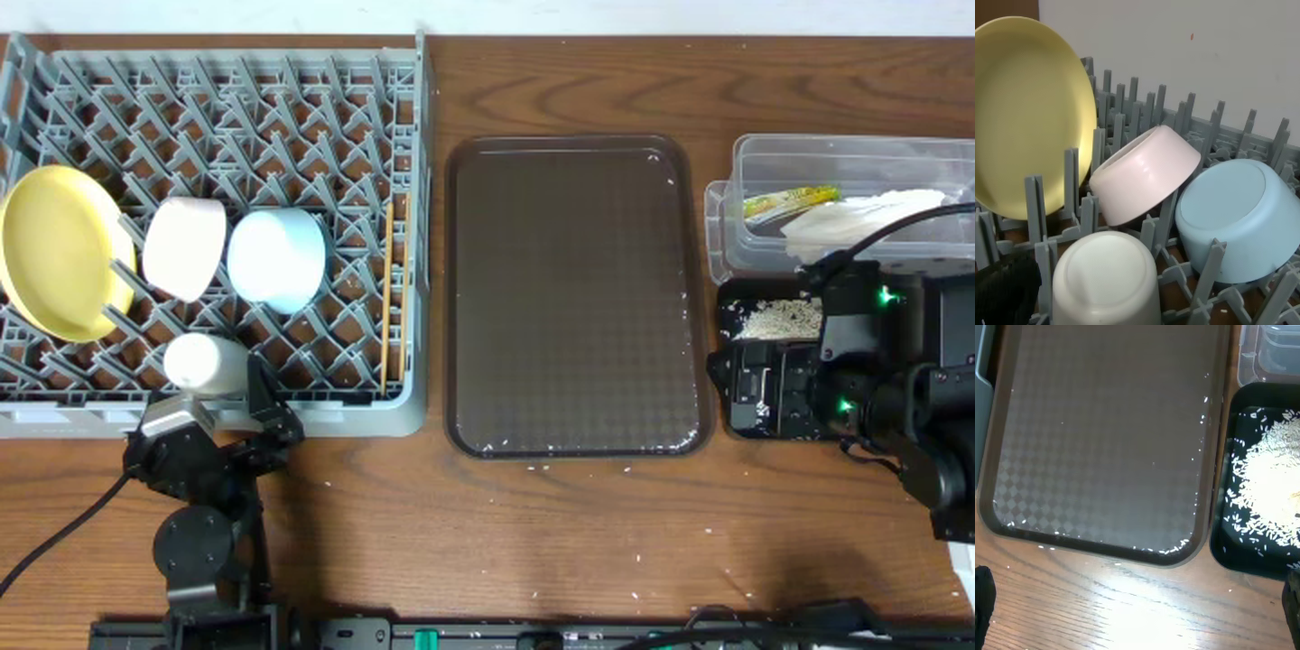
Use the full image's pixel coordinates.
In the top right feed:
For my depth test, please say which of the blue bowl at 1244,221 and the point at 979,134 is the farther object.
The point at 979,134, I'd say.

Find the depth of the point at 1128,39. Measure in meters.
Roughly 0.606 m from the viewpoint.

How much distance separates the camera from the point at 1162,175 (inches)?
9.9 in or so.

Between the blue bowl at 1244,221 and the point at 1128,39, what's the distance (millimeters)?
Best guess: 500 mm.

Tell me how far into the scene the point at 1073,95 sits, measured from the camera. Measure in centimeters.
35.1 cm, roughly.

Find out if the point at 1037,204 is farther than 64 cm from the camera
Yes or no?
no

